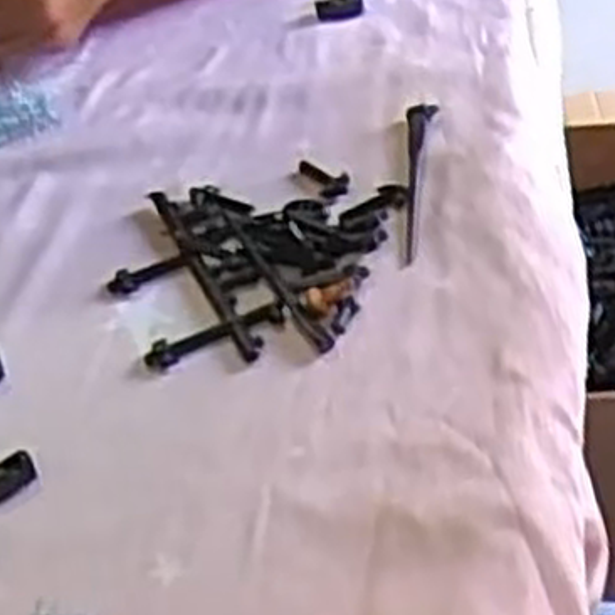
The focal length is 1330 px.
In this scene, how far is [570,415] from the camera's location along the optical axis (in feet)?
1.658

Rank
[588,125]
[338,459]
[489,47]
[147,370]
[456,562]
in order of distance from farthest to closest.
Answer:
[588,125] > [489,47] > [147,370] > [338,459] > [456,562]

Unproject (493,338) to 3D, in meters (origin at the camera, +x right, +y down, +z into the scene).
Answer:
(0.074, 0.013, 0.532)

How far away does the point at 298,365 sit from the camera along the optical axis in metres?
0.540

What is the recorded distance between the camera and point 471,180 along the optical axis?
0.612m

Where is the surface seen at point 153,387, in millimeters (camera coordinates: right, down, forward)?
(-62, 32, 549)

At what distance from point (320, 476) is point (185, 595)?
0.209ft

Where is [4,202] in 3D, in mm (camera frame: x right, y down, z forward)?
(-147, -51, 657)

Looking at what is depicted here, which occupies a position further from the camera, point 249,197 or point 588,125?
point 588,125

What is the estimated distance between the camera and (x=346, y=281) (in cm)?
56.9

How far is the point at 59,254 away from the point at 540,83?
34.9 centimetres

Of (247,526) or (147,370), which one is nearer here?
(247,526)

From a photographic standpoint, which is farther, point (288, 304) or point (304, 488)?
point (288, 304)

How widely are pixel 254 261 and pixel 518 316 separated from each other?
12.2cm

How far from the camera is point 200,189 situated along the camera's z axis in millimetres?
632

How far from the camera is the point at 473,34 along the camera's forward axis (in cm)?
71.5

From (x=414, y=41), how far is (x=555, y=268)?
0.674 ft

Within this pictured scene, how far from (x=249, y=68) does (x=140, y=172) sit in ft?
0.330

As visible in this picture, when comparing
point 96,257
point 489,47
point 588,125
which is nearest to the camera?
point 96,257

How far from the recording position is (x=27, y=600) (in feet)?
1.549

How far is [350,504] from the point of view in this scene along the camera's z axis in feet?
1.574

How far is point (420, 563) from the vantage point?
45.3 centimetres
